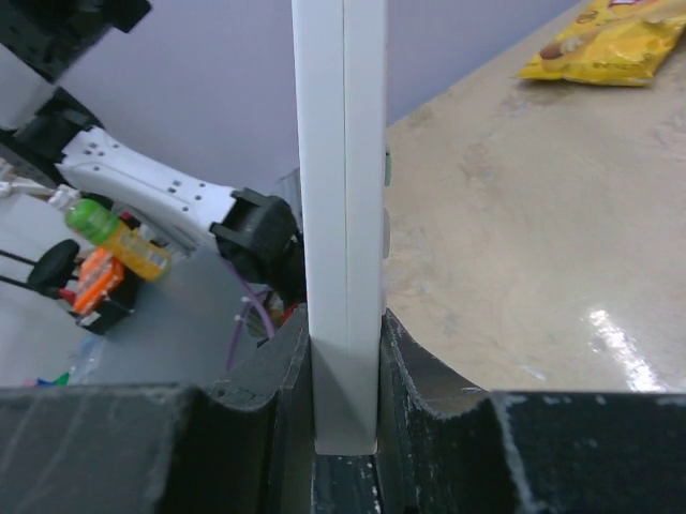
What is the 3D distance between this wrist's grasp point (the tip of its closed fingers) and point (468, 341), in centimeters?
26.9

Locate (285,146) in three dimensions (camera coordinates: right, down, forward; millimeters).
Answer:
(-114, -203, 729)

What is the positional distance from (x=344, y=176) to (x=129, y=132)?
70.4 centimetres

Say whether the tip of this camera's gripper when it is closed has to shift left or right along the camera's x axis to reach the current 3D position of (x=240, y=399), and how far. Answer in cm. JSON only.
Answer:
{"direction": "left", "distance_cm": 1.7}

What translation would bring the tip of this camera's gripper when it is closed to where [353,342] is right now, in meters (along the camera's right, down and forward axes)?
(0.002, 0.003, -0.038)

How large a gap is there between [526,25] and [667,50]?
253 millimetres

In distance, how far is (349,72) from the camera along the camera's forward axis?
87mm

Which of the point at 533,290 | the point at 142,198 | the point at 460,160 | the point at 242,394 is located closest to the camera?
the point at 242,394

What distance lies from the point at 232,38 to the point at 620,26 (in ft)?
1.62

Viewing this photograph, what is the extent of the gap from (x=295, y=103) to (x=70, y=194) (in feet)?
1.35

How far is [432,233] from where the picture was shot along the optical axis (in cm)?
49.5

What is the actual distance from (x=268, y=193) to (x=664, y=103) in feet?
1.94

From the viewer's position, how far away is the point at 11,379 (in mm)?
1980

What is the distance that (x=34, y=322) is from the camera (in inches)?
84.64

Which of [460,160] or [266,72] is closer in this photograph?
[460,160]

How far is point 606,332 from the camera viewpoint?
0.33 meters

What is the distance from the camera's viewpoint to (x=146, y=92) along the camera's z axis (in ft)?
2.08

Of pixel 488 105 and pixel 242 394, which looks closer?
pixel 242 394

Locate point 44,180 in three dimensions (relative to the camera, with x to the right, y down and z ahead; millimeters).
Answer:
(-342, -93, 464)

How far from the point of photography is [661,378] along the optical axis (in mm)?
290

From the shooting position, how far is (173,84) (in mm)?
632

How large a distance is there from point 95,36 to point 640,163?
0.47 metres

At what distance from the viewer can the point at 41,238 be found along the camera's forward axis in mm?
2345

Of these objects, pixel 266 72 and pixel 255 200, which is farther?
pixel 266 72

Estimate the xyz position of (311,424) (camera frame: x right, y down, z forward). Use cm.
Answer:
(-1.1, 4.5, 11.8)

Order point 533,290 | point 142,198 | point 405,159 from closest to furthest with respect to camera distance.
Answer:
point 533,290 → point 142,198 → point 405,159

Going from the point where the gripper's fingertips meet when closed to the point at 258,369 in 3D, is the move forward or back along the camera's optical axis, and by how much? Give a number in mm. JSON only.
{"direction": "back", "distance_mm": 61}
